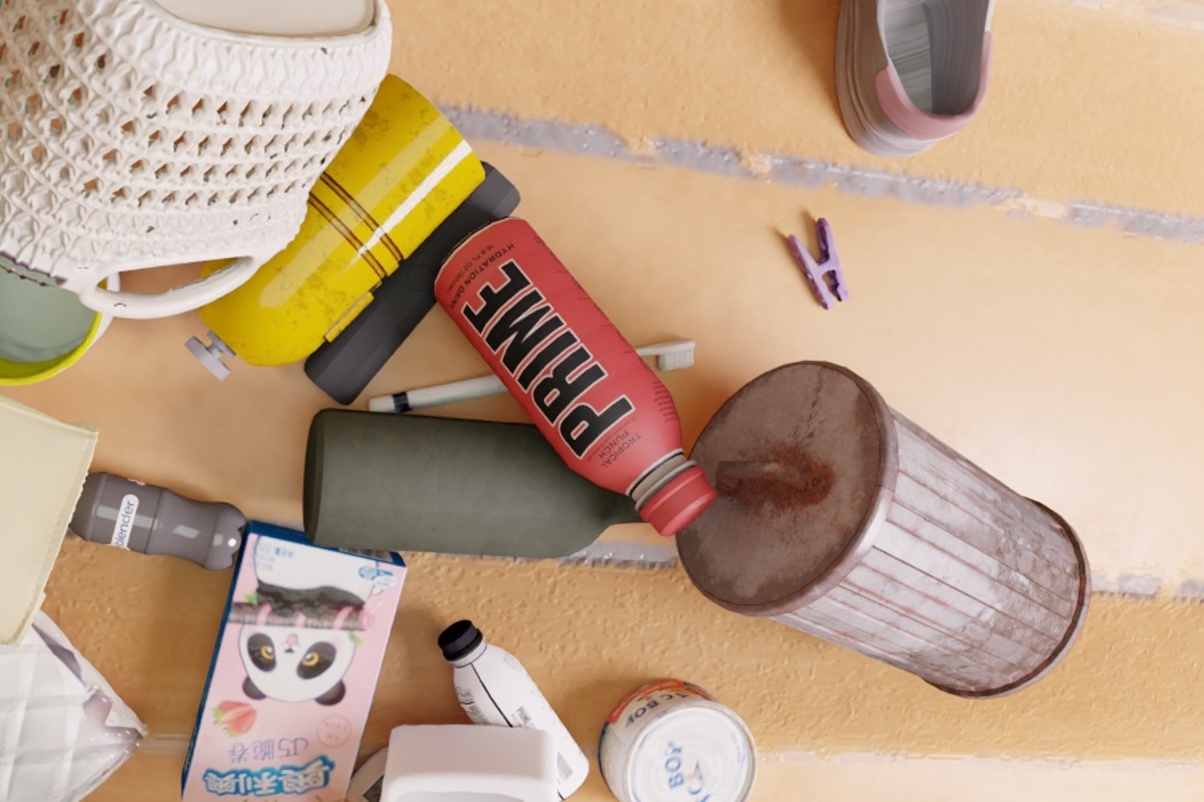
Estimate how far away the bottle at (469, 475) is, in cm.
65.0
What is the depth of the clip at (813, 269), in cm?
69.8
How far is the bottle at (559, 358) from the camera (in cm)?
61.3
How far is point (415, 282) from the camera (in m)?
0.64
